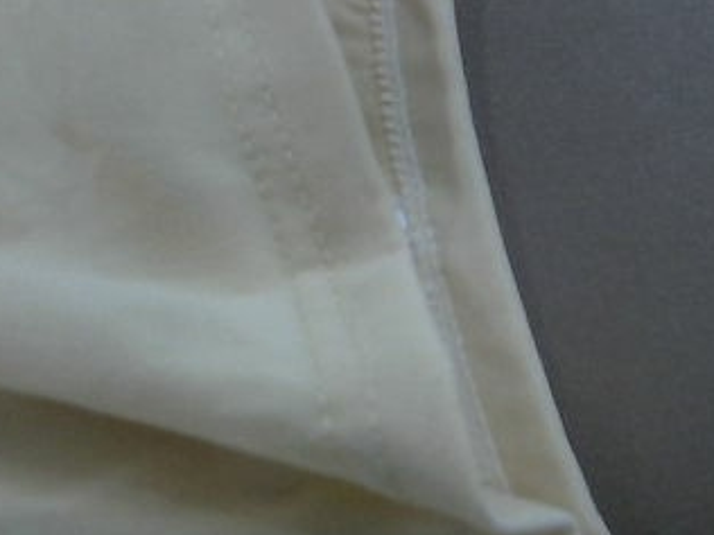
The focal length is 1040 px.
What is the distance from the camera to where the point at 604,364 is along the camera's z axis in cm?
17.3

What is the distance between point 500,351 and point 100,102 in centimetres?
8.0

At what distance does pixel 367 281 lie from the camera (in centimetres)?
17.0

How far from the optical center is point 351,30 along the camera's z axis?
0.602 ft

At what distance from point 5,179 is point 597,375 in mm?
105

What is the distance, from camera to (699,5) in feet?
0.61

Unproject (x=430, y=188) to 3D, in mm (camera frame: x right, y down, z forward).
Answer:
(13, -14, 180)

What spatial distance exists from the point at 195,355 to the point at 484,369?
0.150 ft

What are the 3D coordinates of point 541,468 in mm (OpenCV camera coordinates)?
(29, 32, 165)

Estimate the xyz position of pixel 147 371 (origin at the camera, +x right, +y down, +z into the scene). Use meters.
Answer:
(-0.032, 0.016, 0.166)

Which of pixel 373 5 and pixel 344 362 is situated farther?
pixel 373 5

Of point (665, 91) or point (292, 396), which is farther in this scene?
point (665, 91)

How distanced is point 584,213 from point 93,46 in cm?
9.0

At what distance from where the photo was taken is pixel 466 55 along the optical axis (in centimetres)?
19.0

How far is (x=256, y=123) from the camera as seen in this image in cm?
17.5

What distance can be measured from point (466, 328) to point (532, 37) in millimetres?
57

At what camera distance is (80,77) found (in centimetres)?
18.4

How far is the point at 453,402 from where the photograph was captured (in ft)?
0.53

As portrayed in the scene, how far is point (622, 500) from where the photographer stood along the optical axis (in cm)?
16.7

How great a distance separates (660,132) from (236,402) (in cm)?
8.7
